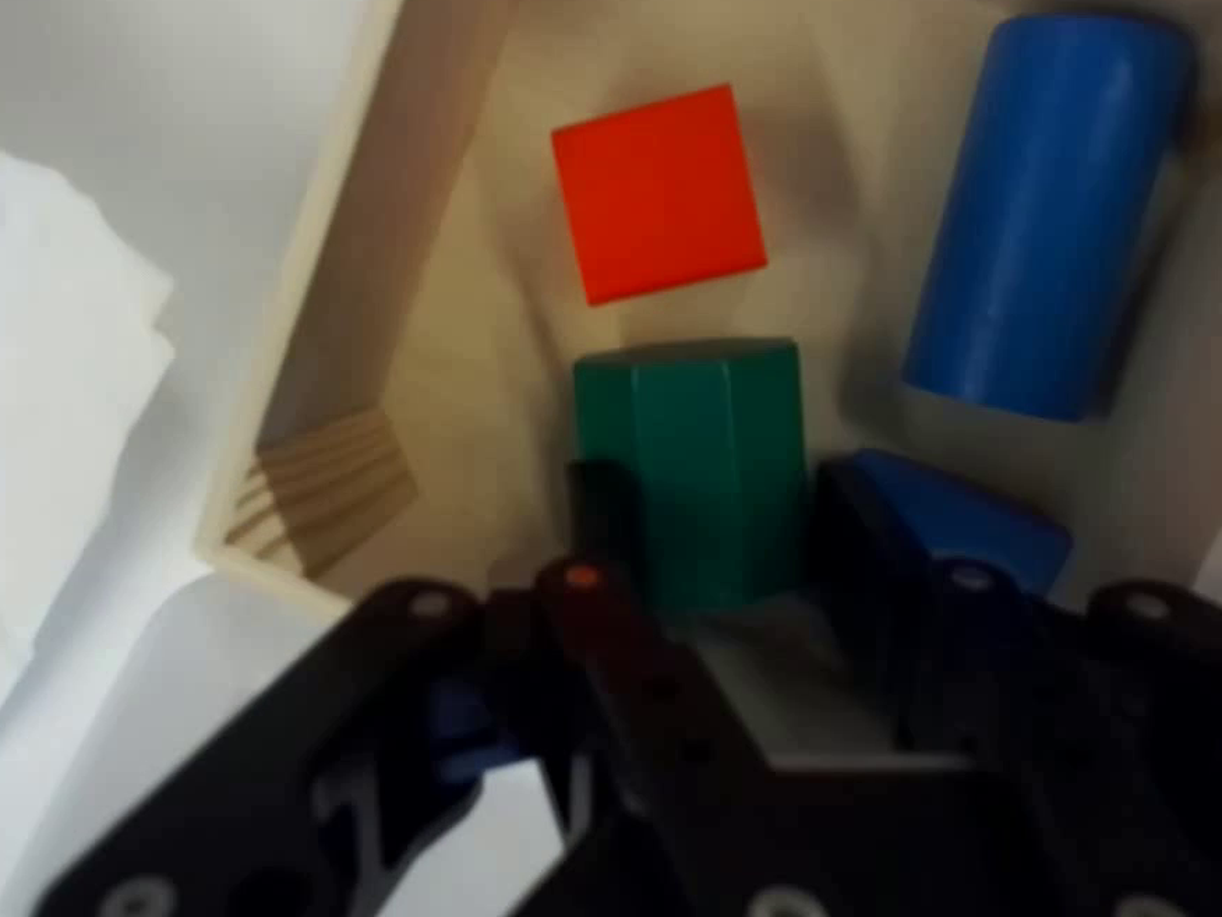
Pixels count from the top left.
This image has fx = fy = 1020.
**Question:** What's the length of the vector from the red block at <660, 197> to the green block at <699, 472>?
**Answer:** 47 millimetres

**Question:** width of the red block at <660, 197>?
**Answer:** 31 millimetres

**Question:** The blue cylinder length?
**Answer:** 67 millimetres

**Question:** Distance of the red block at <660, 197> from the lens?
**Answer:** 172 millimetres

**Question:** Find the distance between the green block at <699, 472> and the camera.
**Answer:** 163 millimetres

